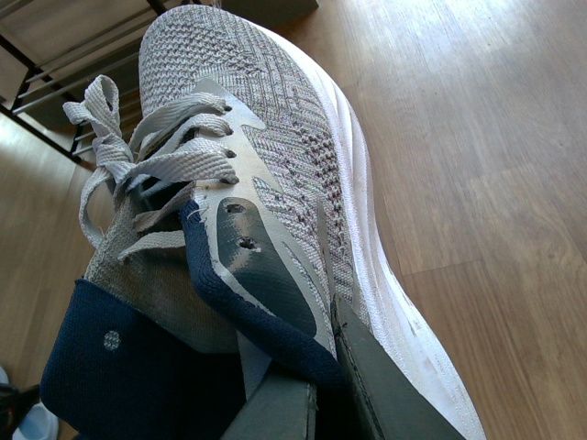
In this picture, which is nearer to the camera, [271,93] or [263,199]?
[263,199]

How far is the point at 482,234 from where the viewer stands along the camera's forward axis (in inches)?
21.10

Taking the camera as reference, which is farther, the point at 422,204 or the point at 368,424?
the point at 422,204

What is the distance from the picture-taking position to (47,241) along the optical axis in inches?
34.68

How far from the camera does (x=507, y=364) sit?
17.99 inches

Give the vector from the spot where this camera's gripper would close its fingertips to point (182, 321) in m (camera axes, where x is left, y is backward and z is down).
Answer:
(0.041, -0.008, 0.007)

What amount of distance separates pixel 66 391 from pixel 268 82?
4.98 inches

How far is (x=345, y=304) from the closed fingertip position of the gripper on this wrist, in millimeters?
16

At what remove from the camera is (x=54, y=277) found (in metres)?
0.823

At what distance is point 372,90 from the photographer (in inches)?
29.21

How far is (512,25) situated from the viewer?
2.263 feet

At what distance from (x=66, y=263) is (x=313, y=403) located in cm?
93.1

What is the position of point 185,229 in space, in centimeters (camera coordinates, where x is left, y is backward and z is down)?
(2.4, -8.2, 0.1)

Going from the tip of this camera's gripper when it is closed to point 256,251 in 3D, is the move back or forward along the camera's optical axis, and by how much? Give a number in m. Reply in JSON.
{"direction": "back", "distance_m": 0.023}

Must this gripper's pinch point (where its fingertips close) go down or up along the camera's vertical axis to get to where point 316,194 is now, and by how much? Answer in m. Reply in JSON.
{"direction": "up", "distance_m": 0.033}

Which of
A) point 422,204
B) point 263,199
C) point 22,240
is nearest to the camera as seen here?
point 263,199

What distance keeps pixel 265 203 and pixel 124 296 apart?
0.051 metres

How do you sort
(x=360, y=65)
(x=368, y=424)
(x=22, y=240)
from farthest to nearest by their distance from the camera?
(x=22, y=240) → (x=360, y=65) → (x=368, y=424)

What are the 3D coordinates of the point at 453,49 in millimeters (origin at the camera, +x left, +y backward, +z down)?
(-295, -669, -324)

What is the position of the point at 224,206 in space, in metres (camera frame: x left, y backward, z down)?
(0.016, -0.086, -0.004)

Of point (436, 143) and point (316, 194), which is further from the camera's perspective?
point (436, 143)

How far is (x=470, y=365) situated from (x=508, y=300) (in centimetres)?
10.2

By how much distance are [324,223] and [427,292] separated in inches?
17.99

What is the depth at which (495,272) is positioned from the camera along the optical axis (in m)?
0.507

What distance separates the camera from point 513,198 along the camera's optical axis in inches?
21.36

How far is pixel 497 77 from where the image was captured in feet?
2.116

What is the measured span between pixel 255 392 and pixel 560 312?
0.536m
